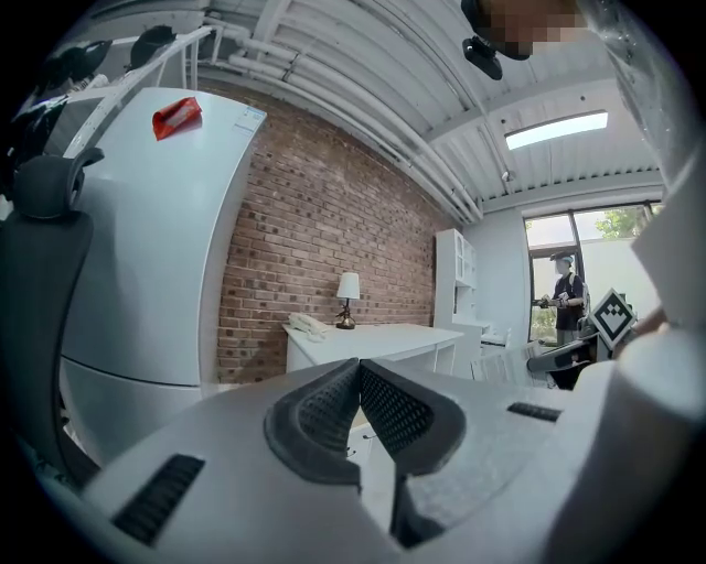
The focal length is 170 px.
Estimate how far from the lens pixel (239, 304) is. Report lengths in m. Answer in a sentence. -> In camera coordinates, pixel (239, 304) has a depth of 0.83 metres.
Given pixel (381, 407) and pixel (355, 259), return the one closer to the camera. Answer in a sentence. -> Of pixel (381, 407) and pixel (355, 259), the shallower in depth is pixel (381, 407).
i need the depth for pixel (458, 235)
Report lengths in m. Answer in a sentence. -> From the viewpoint of this photo, pixel (458, 235) is 1.88 metres away.
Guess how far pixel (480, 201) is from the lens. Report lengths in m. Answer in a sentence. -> Pixel (480, 201) is at a depth of 2.39 metres.
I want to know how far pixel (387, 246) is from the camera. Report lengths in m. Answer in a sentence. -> Pixel (387, 246) lies at roughly 1.54 metres from the camera.
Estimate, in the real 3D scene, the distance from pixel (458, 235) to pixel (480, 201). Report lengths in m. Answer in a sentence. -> distance from pixel (458, 235) to pixel (480, 201) is roughly 1.35 metres
